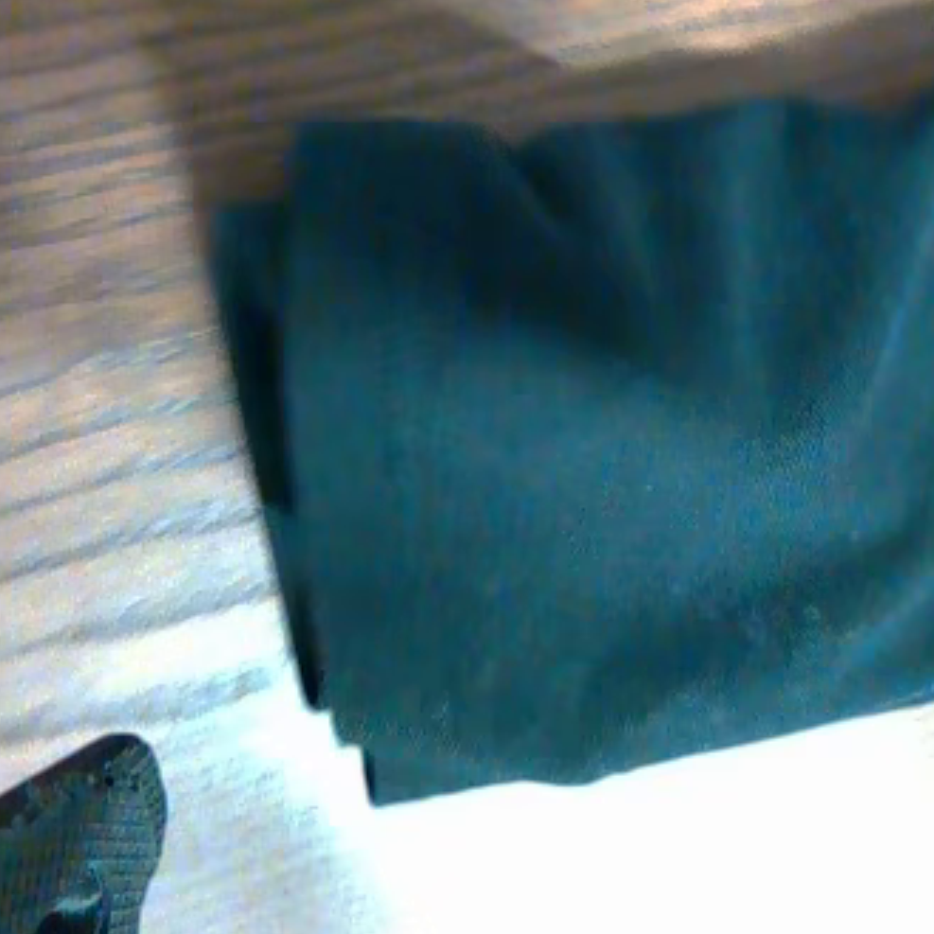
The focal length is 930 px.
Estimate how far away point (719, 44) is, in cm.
17.3
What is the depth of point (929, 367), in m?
0.193
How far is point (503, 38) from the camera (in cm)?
16.3
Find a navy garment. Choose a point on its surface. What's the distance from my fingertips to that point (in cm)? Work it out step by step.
Where the fingertips would meet: at (554, 779), depth: about 9.5 cm
Navy garment: at (799, 413), depth: about 18.3 cm
Forward = object depth - fingertip depth = 18.3 - 9.5 = 8.8 cm
Right of the fingertips: about 4.8 cm
Down from the fingertips: about -4.2 cm
Distance = sqrt(forward^2 + right^2 + down^2) = sqrt(8.8^2 + 4.8^2 + (-4.2)^2) = 10.9 cm
